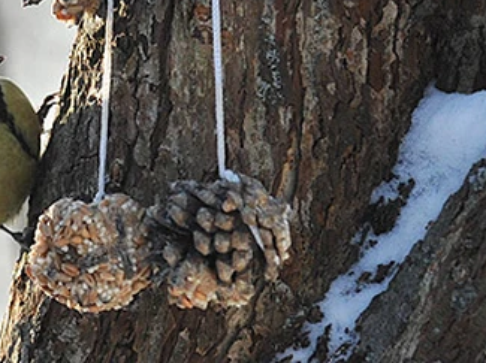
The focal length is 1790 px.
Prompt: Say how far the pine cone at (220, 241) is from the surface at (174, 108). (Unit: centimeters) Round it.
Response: About 8cm.

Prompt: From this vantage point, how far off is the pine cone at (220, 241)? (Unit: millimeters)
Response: About 668mm.

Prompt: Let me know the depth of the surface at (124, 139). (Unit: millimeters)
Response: About 733mm.

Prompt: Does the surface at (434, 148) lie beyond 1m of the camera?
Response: No.

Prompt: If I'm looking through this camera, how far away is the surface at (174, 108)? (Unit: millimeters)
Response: About 726mm.

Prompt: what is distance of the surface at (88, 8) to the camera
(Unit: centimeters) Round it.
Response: About 76cm.

